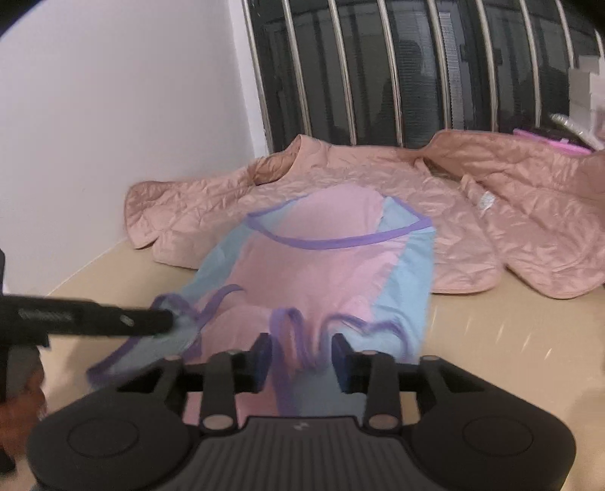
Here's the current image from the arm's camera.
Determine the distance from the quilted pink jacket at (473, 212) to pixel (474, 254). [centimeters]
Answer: About 12.9 cm
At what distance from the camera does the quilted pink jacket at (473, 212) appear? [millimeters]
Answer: About 363 mm
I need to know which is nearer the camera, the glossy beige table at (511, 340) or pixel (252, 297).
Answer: The glossy beige table at (511, 340)
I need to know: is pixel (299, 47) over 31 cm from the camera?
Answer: Yep
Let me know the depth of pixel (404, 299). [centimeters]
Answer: About 23.5 cm
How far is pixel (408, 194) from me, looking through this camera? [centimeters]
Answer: About 47.0 cm
